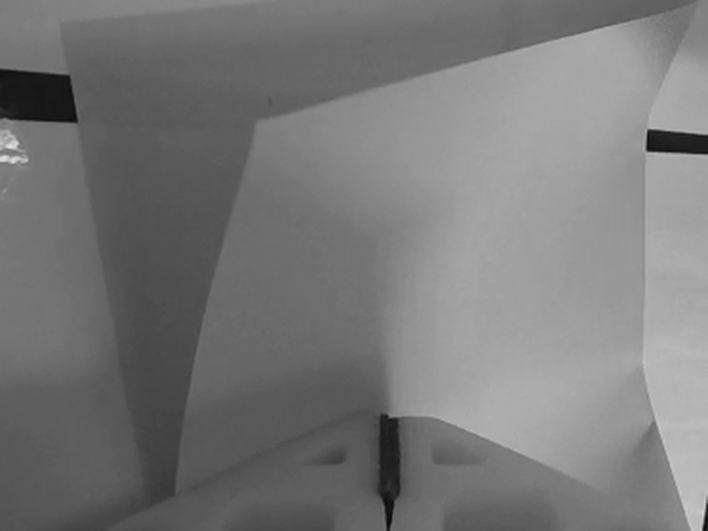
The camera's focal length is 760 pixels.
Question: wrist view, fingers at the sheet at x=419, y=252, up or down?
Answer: Nudge it up.

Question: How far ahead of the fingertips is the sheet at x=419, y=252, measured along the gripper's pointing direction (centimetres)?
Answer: I'd say 1.2 cm.

